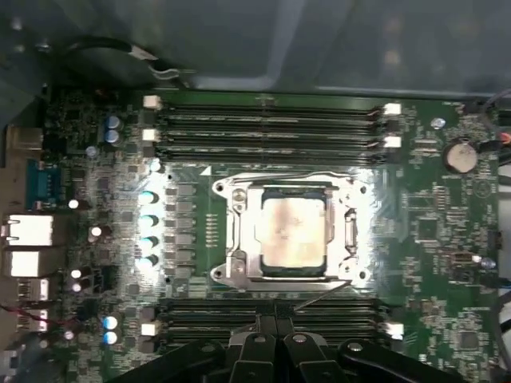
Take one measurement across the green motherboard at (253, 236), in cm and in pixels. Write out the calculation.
Actual size: about 28.3 cm
Opposite edges: (74, 236), (497, 236)
Size in pixels = 497 - 74 = 423 px
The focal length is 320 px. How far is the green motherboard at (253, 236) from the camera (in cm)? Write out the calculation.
Distance = focal length * actual size / size in pixels = 320 * 28.3 / 423 = 21.4 cm
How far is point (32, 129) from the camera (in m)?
0.178
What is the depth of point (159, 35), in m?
0.152
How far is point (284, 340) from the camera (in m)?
0.117
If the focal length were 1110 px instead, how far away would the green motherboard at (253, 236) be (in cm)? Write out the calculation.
Distance = focal length * actual size / size in pixels = 1110 * 28.3 / 423 = 74.3 cm
